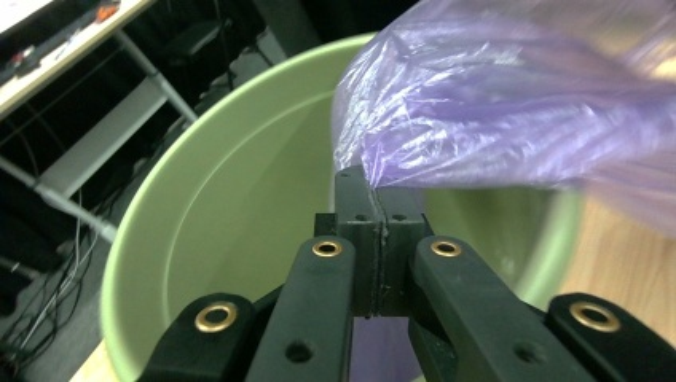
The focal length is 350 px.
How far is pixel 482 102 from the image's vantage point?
13.8 cm

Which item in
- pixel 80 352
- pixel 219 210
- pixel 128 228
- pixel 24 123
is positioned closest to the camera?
pixel 128 228

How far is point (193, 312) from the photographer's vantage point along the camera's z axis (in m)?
0.060

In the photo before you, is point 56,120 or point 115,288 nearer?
point 115,288

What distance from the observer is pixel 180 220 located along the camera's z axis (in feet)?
0.707

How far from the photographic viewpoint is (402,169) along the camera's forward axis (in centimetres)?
12.0

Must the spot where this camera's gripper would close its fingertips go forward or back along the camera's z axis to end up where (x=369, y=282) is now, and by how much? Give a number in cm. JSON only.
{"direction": "back", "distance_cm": 2.6}

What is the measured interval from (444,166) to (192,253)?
16.6 centimetres

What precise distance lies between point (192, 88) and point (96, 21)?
75.3 centimetres

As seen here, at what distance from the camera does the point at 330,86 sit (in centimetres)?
24.3

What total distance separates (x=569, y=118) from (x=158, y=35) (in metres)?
2.267

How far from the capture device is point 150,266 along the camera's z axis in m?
0.185

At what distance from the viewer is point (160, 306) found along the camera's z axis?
17.6 centimetres

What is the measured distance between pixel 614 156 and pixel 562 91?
3.3 cm

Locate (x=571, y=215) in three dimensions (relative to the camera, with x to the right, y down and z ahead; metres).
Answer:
(0.084, 0.009, 0.123)

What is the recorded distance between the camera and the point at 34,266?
1.617m

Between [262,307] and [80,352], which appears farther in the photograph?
[80,352]

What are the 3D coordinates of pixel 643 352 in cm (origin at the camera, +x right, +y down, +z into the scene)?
(4.6, 2.4, 5.2)

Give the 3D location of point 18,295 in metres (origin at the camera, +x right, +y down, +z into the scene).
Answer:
(-1.526, 0.498, 1.641)

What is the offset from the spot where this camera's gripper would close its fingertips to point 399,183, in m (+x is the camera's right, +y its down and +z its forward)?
(0.011, -0.010, 0.003)

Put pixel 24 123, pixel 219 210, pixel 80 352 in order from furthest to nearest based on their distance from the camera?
pixel 24 123, pixel 80 352, pixel 219 210

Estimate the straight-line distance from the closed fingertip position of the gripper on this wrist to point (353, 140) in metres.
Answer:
0.041

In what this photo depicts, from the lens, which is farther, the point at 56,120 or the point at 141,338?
the point at 56,120

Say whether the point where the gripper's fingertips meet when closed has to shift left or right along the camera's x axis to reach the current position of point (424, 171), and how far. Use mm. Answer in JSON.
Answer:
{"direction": "right", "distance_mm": 21}

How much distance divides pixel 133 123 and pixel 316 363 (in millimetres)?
2065

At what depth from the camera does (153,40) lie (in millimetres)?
1909

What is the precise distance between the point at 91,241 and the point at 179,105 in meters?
0.829
